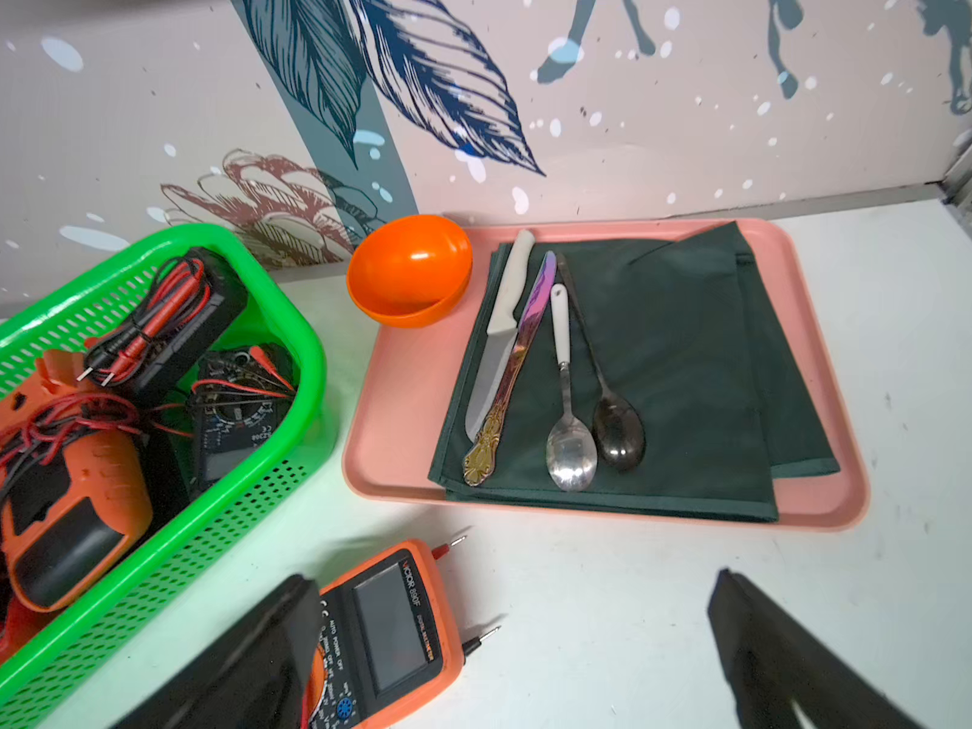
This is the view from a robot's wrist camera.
Question: In the camera frame (x right, y up, z backward), what are the coordinates of the orange multimeter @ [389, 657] if the origin is placed at the point where the gripper's fingertips meet? Use meters.
Answer: (-0.071, -0.109, -0.140)

